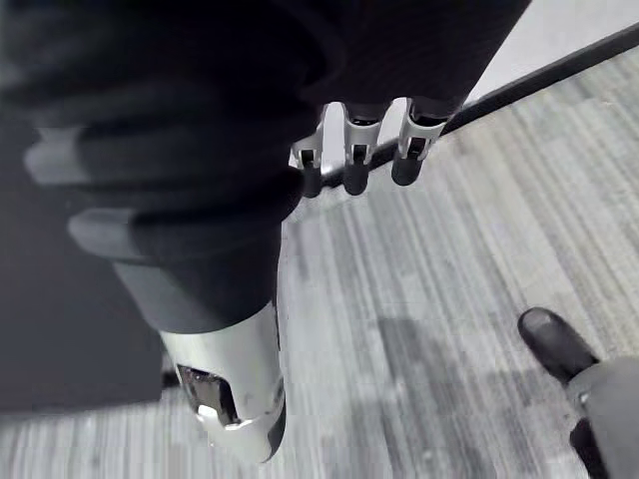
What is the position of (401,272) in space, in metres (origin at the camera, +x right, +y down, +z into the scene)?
(0.200, 0.048, 0.664)

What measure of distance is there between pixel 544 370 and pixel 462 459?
20.5 cm

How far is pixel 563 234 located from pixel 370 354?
1.423ft

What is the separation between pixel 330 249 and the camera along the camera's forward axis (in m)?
0.764

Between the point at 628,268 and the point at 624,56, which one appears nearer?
the point at 628,268

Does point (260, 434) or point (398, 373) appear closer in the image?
point (260, 434)

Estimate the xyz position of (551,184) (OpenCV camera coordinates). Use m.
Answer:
(0.480, -0.134, 0.598)

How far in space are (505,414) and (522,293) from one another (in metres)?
0.214

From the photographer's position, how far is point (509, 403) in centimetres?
51.0

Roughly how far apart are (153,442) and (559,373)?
93.1 centimetres

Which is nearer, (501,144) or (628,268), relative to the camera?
(628,268)

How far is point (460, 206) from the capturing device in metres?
0.659

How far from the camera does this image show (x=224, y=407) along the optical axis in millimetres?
72

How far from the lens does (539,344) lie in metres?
0.521

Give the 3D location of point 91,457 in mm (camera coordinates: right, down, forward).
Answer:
(-645, 607, 871)

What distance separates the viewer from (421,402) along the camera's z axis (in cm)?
56.3

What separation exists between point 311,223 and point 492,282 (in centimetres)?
44.8

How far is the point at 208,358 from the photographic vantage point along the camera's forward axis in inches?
2.54

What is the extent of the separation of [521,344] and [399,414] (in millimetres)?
253

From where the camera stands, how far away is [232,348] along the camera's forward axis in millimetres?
65

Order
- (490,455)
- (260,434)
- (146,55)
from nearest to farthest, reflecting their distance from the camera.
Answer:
(146,55)
(260,434)
(490,455)

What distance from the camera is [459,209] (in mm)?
659

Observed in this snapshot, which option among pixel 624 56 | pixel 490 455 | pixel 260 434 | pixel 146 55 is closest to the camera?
pixel 146 55
